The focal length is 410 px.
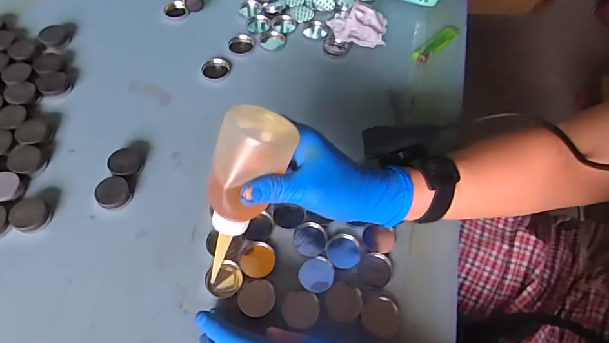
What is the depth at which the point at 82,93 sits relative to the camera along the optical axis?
486 mm

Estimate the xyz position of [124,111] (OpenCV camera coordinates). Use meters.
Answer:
(-0.209, -0.070, 0.475)

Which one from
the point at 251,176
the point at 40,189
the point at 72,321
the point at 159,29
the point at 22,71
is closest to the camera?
the point at 251,176

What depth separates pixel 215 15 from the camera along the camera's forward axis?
0.57m

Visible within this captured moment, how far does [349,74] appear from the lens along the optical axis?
1.783ft

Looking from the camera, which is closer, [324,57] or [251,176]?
[251,176]

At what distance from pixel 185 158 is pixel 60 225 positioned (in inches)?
5.35

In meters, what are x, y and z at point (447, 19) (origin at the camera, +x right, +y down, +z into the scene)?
(0.209, -0.223, 0.599)

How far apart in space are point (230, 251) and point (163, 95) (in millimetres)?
222

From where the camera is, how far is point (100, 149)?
0.44m

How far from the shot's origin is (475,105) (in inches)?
87.42

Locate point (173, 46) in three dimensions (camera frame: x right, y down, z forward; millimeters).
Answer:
(-170, -162, 529)

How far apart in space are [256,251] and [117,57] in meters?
0.32

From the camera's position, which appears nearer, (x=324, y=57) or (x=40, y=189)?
(x=40, y=189)

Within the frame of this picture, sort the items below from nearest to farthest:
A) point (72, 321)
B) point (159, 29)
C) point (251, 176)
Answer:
point (251, 176), point (72, 321), point (159, 29)

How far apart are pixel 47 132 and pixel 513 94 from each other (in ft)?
7.42

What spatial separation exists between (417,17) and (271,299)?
0.47 meters

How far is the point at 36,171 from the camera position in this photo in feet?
1.41

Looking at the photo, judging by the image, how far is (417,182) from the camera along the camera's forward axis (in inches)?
14.16

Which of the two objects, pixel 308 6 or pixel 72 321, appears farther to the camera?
pixel 308 6

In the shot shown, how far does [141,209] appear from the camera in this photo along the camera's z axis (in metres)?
0.41

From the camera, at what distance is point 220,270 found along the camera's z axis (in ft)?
1.24

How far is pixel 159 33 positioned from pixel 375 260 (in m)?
0.41
